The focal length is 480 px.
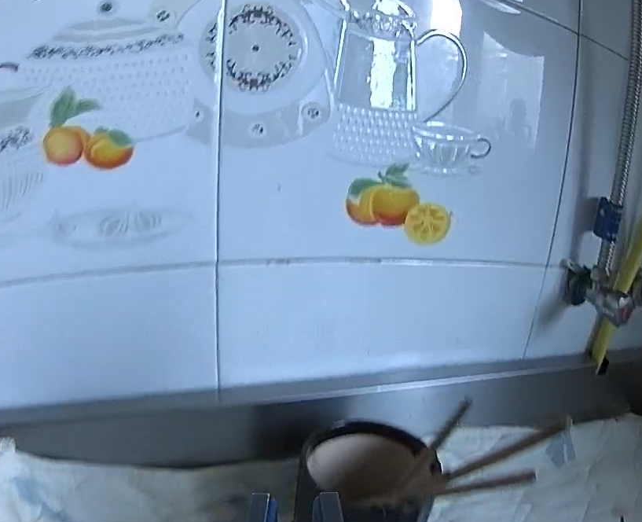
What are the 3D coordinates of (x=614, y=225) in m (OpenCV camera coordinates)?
(0.302, -0.054, 0.439)

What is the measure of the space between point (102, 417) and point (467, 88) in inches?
15.97

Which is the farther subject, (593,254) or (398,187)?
(593,254)

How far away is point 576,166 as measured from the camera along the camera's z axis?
449 millimetres

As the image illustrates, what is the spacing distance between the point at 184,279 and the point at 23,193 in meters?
0.14

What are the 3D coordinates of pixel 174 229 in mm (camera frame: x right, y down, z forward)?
(-106, -26, 347)

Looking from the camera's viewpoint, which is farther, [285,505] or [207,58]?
[285,505]

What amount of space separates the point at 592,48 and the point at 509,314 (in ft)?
1.00

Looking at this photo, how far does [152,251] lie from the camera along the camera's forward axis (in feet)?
1.13

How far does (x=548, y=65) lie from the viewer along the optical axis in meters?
0.41

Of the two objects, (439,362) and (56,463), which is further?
(439,362)

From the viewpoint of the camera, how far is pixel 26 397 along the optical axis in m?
0.34

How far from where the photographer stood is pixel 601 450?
19.39 inches

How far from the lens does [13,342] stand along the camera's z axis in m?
0.33

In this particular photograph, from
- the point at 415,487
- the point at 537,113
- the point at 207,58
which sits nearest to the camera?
the point at 415,487

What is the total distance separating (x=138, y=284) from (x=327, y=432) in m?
0.19

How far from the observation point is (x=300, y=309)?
40.0 centimetres

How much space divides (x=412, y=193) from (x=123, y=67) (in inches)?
9.68

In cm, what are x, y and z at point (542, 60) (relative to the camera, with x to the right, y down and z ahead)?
(20.7, -20.3, 40.2)

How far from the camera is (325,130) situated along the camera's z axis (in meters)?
0.36

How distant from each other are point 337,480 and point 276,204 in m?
0.22

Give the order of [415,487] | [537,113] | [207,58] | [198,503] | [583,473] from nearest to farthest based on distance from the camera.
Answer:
[415,487]
[207,58]
[198,503]
[537,113]
[583,473]

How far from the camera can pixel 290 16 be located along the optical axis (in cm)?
32.8
